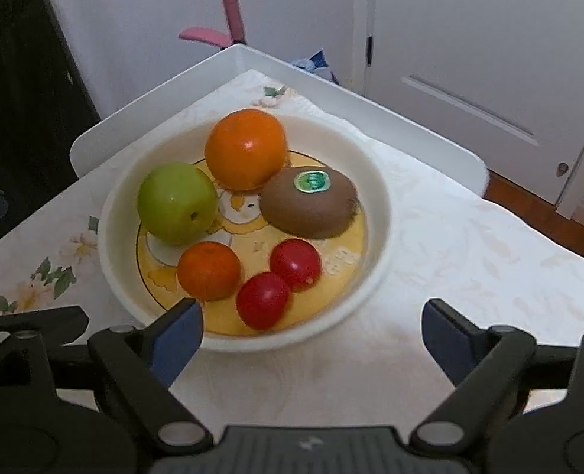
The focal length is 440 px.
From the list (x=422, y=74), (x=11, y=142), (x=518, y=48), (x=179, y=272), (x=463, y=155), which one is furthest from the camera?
(x=422, y=74)

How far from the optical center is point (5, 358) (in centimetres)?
7.6

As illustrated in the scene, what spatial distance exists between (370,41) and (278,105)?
111.1 centimetres

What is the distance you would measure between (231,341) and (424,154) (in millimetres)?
207

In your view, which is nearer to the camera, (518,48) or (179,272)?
(179,272)

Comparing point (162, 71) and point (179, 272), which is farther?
point (162, 71)

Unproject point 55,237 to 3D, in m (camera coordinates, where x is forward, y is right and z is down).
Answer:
(0.312, -0.186, 0.003)

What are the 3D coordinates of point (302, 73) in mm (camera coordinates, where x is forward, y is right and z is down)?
(371, 9, -144)

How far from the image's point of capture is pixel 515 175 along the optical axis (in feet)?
4.19

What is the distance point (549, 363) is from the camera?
8.2 centimetres

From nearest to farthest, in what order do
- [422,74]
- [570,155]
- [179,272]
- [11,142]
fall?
1. [179,272]
2. [11,142]
3. [570,155]
4. [422,74]

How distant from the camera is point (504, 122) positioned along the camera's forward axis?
117.7 centimetres

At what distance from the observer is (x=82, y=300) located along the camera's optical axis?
0.932ft

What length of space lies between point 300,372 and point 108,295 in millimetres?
142

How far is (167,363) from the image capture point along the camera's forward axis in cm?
11.0

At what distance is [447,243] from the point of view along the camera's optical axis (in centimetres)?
29.5

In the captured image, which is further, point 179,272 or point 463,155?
point 463,155

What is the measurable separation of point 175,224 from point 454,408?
0.23 meters

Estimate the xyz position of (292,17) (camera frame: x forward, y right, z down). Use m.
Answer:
(1.096, -0.003, -0.596)

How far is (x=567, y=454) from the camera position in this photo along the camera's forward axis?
0.05 m

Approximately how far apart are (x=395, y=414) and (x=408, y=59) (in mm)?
1271

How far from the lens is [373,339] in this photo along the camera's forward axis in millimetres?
258

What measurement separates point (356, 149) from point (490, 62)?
3.301ft
